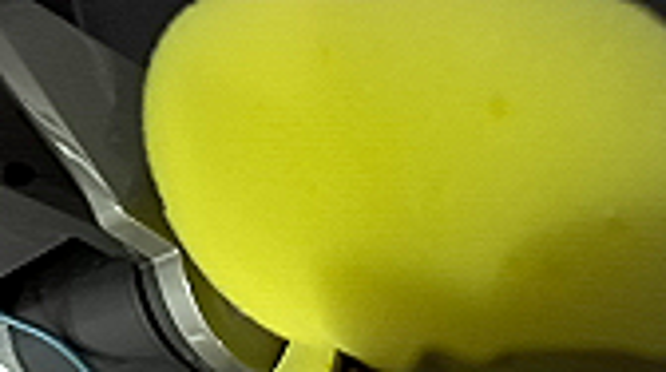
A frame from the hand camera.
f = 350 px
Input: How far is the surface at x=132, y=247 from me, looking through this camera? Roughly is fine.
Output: 14 cm
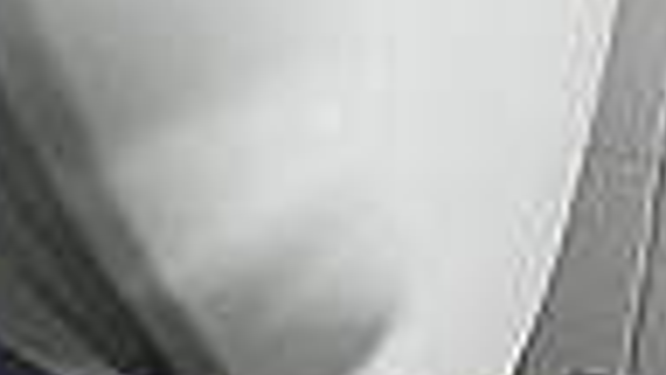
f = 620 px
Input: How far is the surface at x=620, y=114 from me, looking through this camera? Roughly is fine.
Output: 41 cm
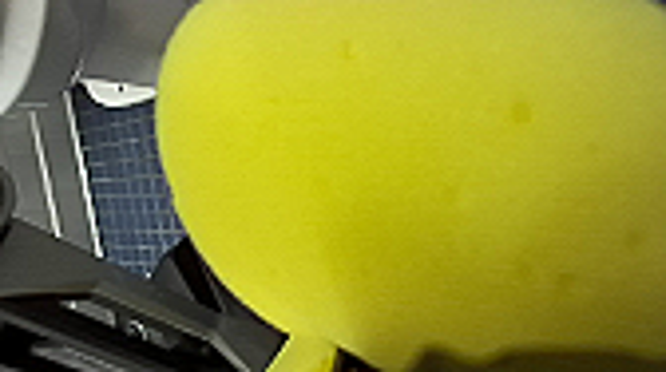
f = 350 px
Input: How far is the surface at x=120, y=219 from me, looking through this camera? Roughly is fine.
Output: 108 cm
